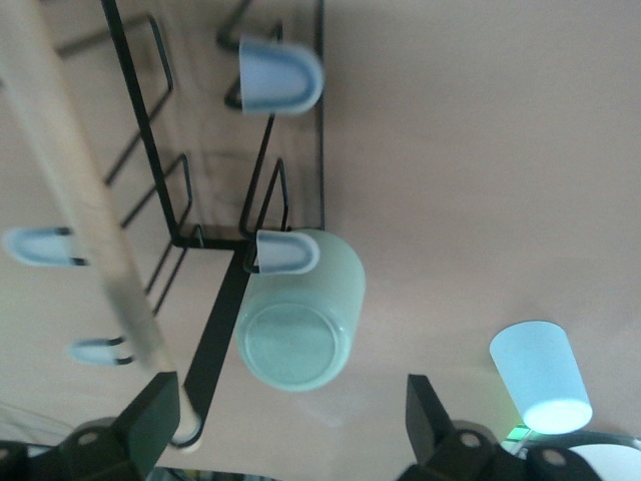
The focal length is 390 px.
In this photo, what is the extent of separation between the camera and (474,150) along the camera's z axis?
0.281 metres

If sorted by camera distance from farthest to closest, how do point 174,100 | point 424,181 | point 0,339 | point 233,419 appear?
point 233,419
point 0,339
point 424,181
point 174,100

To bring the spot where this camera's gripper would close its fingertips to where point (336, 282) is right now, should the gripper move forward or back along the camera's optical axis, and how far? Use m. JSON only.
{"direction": "forward", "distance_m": 0.076}

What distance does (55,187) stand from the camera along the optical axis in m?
0.109

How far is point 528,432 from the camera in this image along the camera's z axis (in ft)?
1.710

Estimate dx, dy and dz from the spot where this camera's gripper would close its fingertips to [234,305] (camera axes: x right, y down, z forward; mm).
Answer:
(-53, -14, 116)

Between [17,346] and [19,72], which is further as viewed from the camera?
[17,346]

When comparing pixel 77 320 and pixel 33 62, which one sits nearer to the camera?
pixel 33 62

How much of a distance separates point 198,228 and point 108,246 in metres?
0.213

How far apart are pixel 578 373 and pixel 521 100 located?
26.1cm

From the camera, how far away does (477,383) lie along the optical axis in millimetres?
457

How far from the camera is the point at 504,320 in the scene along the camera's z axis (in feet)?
1.271

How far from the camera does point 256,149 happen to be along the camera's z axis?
0.291 meters

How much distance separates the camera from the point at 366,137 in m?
0.280

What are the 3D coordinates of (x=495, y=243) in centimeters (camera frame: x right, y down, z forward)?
(14.7, 0.1, 33.0)

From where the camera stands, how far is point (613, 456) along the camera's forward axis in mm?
491

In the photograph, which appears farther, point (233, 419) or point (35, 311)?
point (233, 419)

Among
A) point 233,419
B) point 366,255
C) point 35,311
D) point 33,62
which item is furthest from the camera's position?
point 233,419

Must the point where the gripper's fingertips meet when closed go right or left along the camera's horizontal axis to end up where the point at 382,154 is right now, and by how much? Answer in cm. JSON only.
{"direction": "right", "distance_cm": 5.5}

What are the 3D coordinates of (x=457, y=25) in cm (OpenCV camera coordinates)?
(8.1, -13.1, 23.3)

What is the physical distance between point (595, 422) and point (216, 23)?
0.612m

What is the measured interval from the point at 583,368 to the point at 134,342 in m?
0.467

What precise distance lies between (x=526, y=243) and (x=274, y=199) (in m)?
0.215

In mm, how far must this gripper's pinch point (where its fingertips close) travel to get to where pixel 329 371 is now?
65

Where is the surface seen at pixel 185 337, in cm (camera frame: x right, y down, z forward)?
(-15.4, 10.7, 43.3)

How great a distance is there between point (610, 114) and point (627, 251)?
13.2cm

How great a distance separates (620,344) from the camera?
398 millimetres
